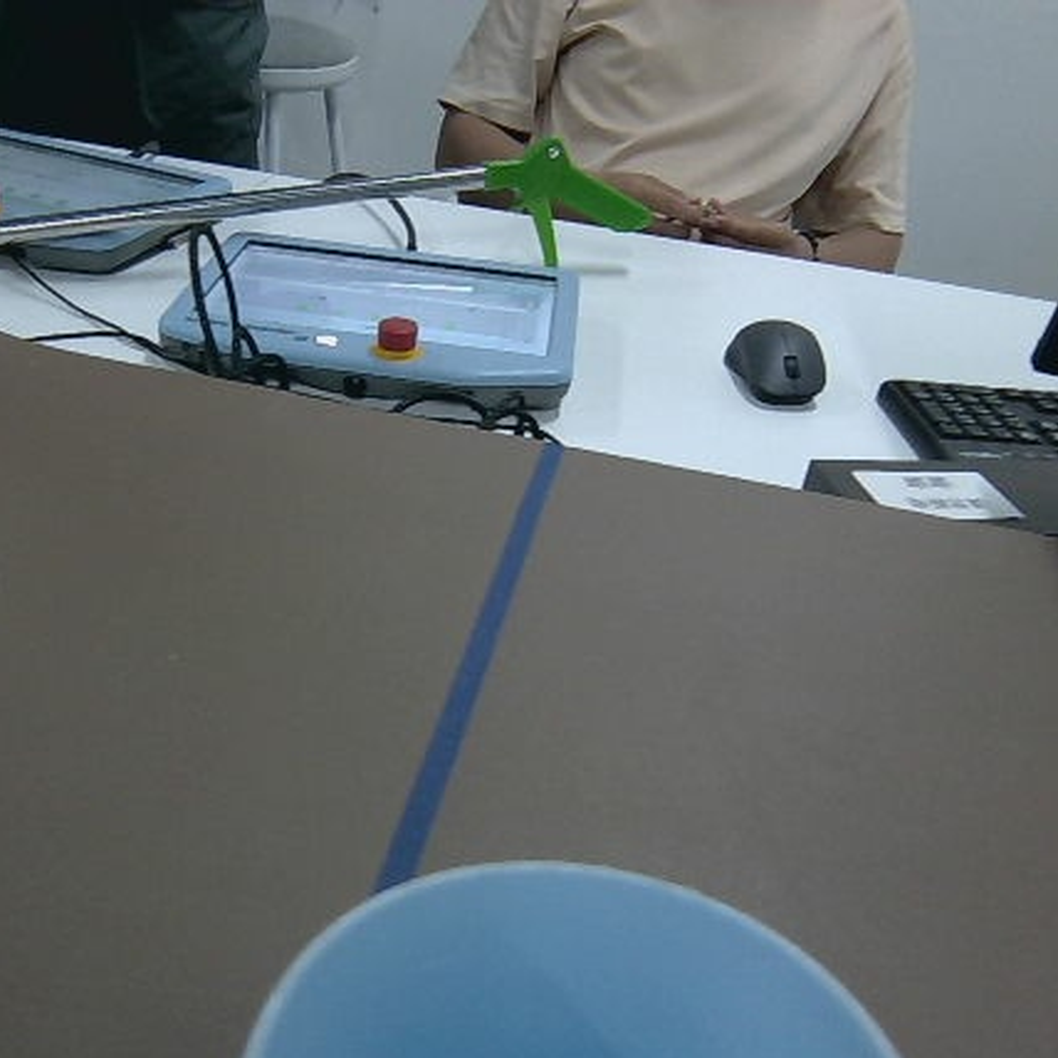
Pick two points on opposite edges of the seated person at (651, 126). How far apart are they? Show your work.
Real size ≈ 56.3 cm
Edges: (442, 119), (907, 136)
Size in pixels = √((907 − 442)² + (136 − 119)²) = 465 px
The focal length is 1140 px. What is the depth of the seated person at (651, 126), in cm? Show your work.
Depth = focal length × real size ÷ size in pixels = 1140 × 56.3 ÷ 465 = 138.0 cm
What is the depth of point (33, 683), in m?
0.382
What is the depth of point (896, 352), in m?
0.968
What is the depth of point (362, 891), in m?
0.325
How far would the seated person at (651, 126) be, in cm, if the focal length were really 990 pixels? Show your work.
Depth = focal length × real size ÷ size in pixels = 990 × 56.3 ÷ 465 = 119.9 cm
